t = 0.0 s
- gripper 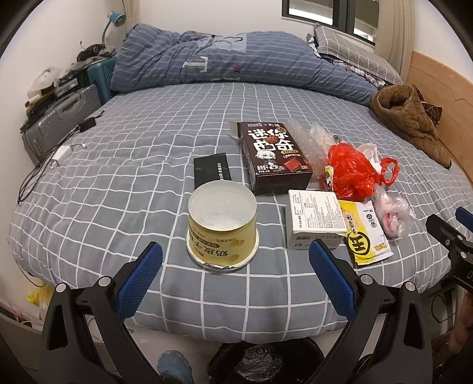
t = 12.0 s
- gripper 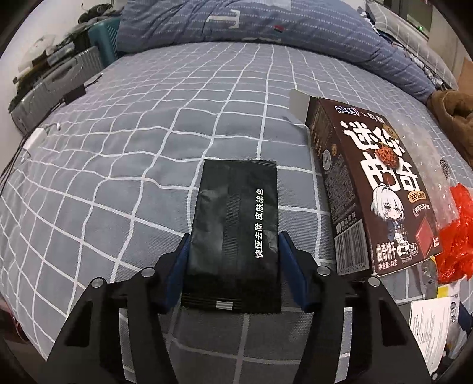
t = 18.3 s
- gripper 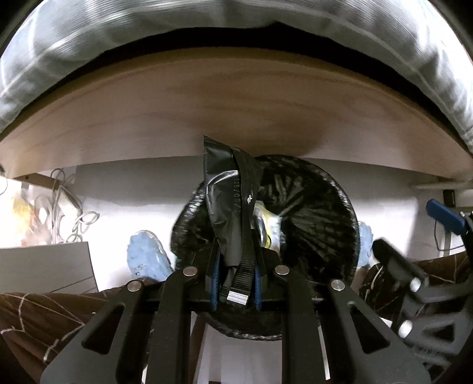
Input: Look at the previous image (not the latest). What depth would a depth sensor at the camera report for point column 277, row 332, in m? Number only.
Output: 0.081
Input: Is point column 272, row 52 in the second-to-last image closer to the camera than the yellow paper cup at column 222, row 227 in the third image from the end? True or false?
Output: False
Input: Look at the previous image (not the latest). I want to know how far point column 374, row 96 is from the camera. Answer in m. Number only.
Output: 0.301
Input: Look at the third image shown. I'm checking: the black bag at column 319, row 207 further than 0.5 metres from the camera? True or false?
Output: False
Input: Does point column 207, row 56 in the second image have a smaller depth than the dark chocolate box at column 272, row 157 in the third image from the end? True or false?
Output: False
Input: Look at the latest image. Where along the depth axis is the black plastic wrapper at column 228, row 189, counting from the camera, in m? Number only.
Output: 0.112
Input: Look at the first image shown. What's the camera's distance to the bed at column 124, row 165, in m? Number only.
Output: 0.311
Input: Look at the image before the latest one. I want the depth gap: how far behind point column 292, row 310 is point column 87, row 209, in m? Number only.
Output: 0.033
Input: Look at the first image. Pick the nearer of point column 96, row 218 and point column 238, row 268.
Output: point column 238, row 268
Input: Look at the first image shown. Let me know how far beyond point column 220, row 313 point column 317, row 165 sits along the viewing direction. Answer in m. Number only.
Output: 0.103
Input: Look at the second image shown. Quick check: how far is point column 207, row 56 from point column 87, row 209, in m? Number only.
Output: 0.478
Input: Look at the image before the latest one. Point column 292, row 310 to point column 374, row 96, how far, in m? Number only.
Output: 0.492
